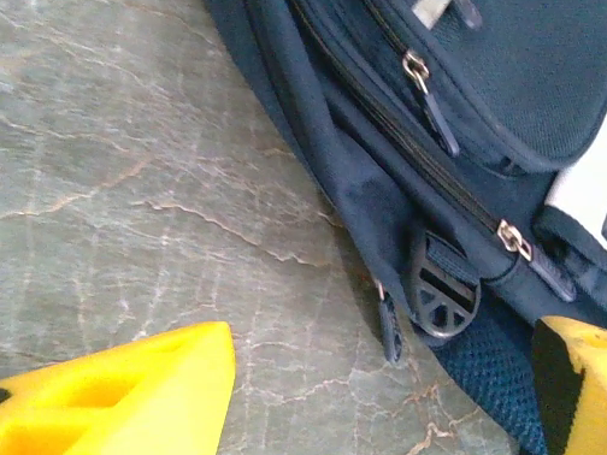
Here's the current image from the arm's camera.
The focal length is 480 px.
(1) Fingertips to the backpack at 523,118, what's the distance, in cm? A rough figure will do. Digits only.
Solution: 13
